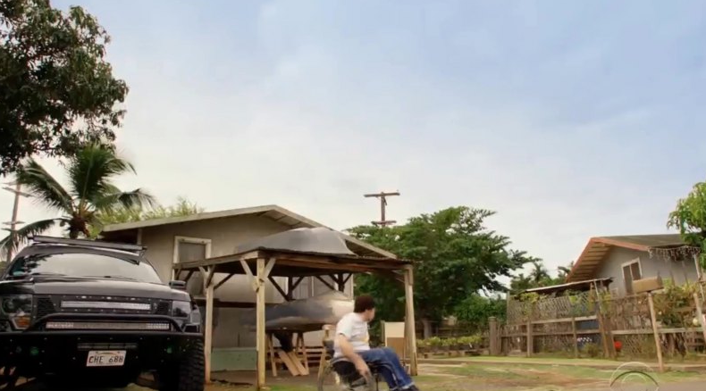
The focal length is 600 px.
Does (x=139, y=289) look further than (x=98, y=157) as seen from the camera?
No

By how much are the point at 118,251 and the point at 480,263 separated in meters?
25.8

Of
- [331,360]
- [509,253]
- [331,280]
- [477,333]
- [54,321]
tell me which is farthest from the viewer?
[509,253]

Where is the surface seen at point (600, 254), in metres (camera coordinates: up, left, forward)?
(-2.48, -10.29, 25.20)

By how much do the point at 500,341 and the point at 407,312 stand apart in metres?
11.2

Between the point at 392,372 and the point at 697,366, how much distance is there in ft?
28.6

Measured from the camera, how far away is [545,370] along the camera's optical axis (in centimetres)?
1307

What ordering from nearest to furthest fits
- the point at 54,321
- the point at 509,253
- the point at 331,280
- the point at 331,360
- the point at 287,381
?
the point at 54,321 < the point at 331,360 < the point at 287,381 < the point at 331,280 < the point at 509,253

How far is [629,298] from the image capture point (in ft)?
51.2

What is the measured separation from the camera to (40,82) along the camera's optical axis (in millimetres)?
11155

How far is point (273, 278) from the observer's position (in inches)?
599

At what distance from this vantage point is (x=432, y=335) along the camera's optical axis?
3135 centimetres

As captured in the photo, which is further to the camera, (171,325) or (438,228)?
(438,228)

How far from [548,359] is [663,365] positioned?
614 centimetres

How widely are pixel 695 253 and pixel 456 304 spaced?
13.6 meters

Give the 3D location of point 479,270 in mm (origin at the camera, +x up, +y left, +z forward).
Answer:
(-3916, -6621, 31554)

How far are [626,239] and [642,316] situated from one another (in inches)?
314

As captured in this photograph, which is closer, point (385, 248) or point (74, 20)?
point (74, 20)

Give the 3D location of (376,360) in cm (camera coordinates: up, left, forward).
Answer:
(-180, -26, 652)

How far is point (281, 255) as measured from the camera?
1057 centimetres

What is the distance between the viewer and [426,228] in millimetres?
32731

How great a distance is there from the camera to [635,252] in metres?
22.6

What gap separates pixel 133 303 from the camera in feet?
19.7
